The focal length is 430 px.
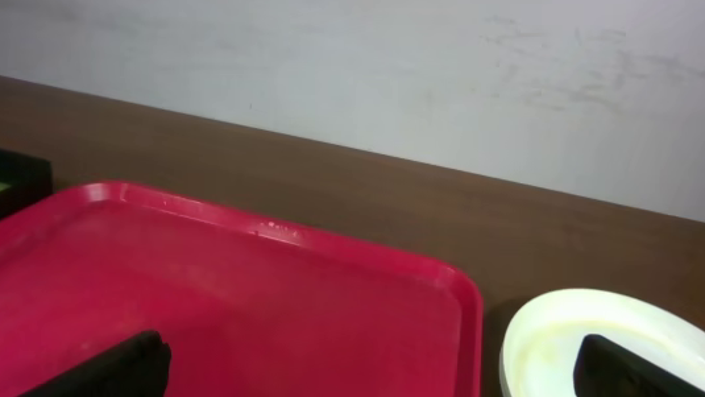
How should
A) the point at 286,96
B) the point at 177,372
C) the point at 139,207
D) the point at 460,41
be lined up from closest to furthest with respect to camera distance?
the point at 177,372 → the point at 139,207 → the point at 460,41 → the point at 286,96

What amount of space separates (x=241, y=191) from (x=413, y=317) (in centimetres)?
25.7

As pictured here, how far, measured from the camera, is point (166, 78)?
0.684 metres

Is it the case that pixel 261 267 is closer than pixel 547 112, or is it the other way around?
pixel 261 267

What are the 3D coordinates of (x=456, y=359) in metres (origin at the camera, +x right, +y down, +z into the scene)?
(0.076, 0.118, 0.309)

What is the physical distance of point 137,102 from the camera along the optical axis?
719 mm

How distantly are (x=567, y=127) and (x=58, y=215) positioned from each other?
1.930ft

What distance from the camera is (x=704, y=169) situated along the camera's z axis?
20.80 inches

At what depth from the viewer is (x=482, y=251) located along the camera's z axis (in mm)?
442

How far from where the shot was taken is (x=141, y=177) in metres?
0.506

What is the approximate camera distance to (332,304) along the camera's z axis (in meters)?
0.350

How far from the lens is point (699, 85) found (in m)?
0.490

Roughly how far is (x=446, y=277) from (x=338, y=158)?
0.283 metres

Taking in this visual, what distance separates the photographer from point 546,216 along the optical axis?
524mm

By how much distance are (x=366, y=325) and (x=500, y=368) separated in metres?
0.102

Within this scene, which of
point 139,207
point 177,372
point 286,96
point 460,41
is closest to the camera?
point 177,372

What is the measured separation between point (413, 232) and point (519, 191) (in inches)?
8.14

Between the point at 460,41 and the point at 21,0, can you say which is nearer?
the point at 460,41

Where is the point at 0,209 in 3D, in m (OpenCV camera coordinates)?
(-0.305, 0.009, 0.380)

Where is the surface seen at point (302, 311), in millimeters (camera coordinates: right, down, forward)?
(-39, 89, 339)

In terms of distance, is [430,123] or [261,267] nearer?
[261,267]

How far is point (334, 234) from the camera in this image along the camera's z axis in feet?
1.344

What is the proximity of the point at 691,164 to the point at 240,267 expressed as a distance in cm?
56.6
